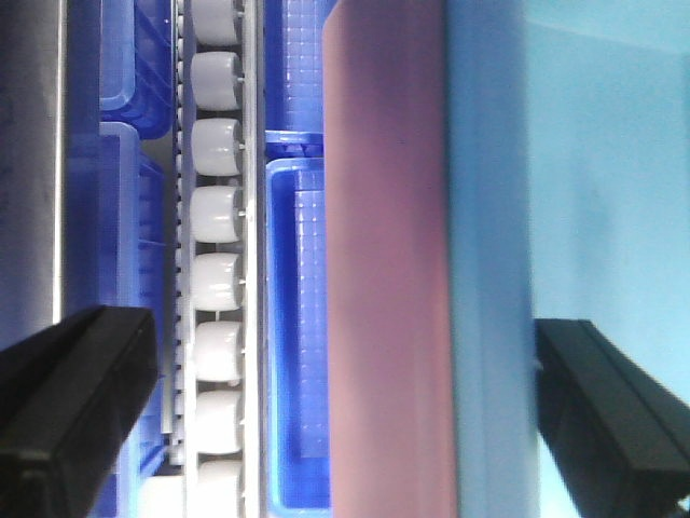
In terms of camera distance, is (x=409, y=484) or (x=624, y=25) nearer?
(x=409, y=484)

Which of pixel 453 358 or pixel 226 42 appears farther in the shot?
pixel 226 42

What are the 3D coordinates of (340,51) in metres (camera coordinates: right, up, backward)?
(0.001, 0.034, -0.100)

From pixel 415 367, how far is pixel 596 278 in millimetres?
174

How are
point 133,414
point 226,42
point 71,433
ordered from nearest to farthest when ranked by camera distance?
point 71,433 → point 133,414 → point 226,42

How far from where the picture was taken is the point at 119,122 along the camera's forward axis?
40.9 cm

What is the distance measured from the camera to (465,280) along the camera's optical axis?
8.2 cm

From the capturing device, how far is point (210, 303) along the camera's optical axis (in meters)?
0.287

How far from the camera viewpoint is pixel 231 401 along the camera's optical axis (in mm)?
283

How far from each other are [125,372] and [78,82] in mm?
184

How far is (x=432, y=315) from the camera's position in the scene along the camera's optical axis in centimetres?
8.5

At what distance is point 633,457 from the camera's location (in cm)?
7.2

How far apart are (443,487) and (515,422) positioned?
15 mm

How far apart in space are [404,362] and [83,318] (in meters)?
0.062

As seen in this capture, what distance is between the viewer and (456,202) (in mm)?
84

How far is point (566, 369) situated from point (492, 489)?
24mm

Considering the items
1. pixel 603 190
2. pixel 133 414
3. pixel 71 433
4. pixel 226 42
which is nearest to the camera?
pixel 71 433

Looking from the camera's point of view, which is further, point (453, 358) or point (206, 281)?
point (206, 281)

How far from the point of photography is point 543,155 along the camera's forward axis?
23.5cm

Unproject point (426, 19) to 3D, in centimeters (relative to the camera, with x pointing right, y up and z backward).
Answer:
(1.5, 3.5, -8.7)

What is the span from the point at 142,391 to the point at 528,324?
74 millimetres

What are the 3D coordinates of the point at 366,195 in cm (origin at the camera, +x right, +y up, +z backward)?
(0.6, 0.7, -9.6)

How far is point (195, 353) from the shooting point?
0.289 metres
